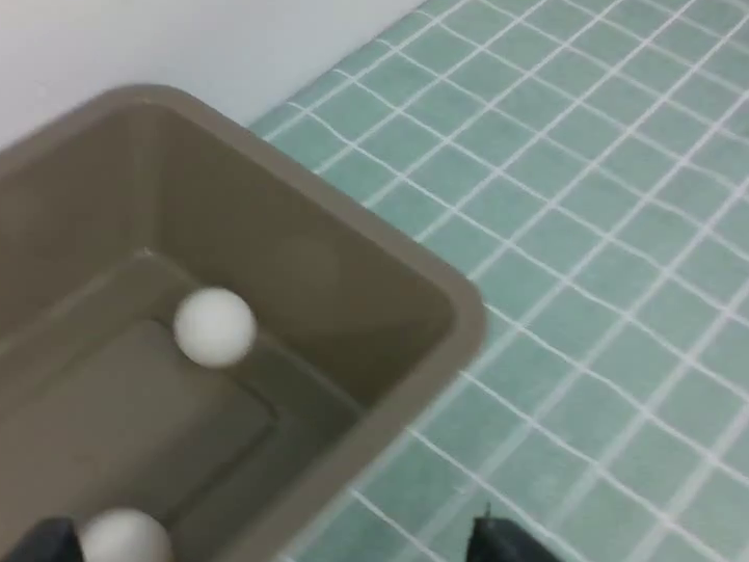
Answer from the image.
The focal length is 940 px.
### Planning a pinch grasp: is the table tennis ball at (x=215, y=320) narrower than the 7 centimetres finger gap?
yep

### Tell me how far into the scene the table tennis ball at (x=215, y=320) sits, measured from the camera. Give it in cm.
45.2 centimetres

